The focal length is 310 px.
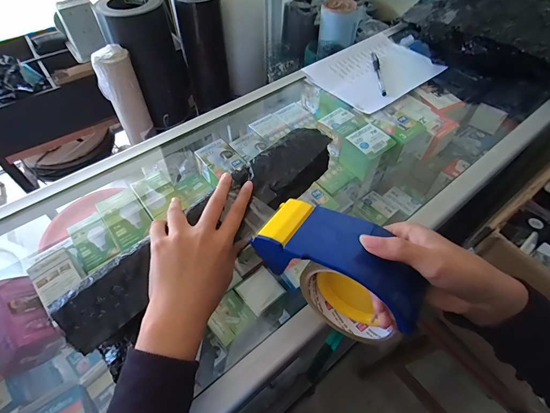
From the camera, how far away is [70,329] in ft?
0.831

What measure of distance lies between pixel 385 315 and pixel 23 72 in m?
1.714

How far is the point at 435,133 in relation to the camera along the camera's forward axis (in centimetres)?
53.1

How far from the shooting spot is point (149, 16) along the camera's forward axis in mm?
1066

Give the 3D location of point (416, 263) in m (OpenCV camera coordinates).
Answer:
(0.101, 0.041, 0.226)

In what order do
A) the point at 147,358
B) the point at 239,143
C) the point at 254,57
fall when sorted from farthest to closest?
1. the point at 254,57
2. the point at 239,143
3. the point at 147,358

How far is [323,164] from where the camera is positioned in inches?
15.95

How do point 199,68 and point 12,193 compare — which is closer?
point 199,68

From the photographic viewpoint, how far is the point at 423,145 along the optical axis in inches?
21.85

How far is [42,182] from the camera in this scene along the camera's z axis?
1.565m

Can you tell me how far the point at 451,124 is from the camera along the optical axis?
54.7cm

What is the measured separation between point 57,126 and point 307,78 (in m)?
1.223

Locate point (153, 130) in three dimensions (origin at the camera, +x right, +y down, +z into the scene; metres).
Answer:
(-0.505, -0.316, 1.255)

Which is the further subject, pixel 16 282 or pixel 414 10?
pixel 414 10

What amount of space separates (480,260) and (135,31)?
122.4 centimetres

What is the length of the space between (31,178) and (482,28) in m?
1.941

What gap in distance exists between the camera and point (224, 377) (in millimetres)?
311

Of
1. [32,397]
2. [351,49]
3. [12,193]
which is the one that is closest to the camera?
[32,397]

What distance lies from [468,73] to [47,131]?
1.521 meters

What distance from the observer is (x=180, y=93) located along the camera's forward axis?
131.6 centimetres

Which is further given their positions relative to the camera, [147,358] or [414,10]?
[414,10]

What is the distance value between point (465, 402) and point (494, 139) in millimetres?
753

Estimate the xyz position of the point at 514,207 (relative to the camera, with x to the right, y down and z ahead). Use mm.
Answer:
(348, 2, 462)
